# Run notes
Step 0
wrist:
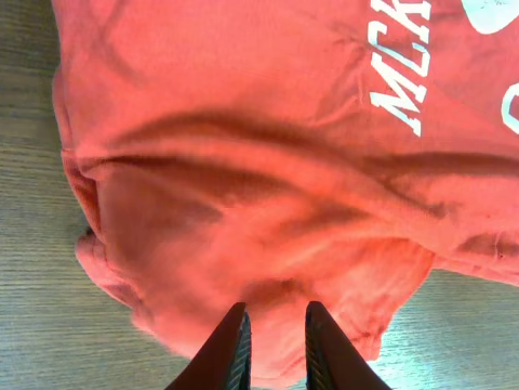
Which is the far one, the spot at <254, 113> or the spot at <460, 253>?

The spot at <460, 253>

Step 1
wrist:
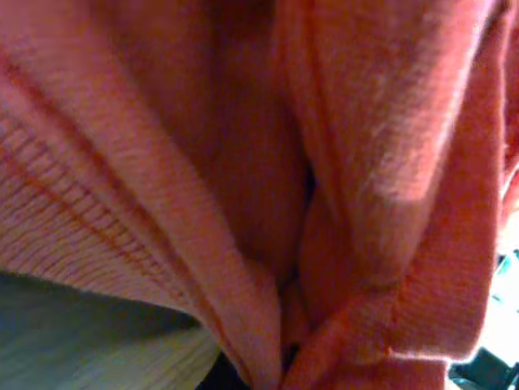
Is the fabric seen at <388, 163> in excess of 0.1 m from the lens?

Nope

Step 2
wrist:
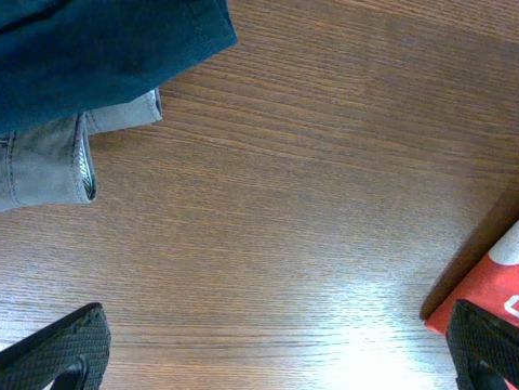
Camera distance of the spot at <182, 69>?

0.156 m

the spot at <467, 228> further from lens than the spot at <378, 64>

Yep

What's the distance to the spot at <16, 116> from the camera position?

0.158 m

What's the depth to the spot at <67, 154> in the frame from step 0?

0.161 m

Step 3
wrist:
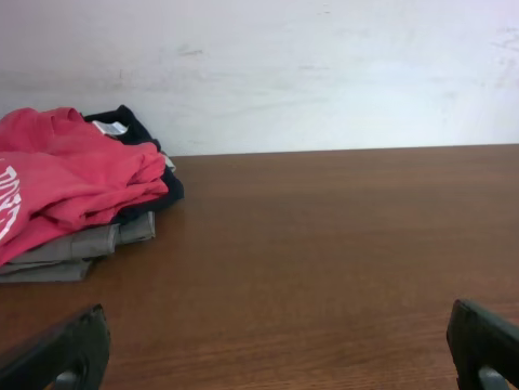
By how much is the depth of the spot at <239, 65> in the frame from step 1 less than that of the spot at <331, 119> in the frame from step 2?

0.177 m

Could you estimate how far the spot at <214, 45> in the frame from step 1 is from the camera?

0.064 m

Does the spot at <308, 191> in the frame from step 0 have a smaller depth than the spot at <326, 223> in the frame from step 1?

Nope

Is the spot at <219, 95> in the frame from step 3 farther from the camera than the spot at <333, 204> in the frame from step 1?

Yep

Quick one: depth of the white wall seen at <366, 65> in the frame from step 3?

0.570 m

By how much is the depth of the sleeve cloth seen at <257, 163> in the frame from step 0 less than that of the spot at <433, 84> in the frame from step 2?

0.063 m

